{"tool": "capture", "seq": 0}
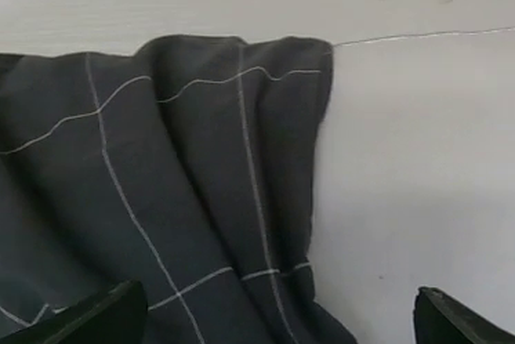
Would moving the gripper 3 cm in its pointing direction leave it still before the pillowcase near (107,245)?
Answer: Yep
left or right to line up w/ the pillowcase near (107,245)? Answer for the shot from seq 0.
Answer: Left
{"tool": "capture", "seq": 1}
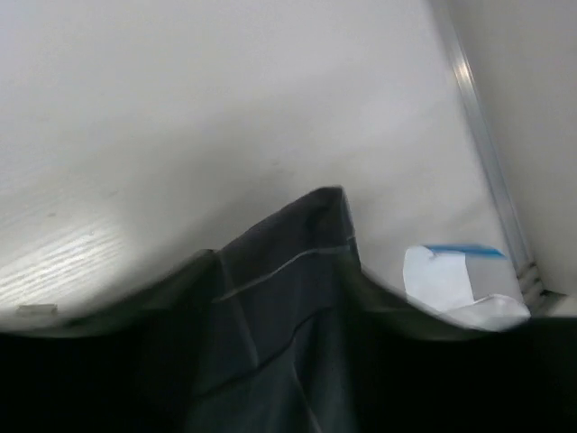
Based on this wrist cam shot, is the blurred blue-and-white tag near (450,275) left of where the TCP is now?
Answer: Nope
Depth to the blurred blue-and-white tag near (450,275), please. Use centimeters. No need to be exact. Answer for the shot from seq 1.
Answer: 49 cm
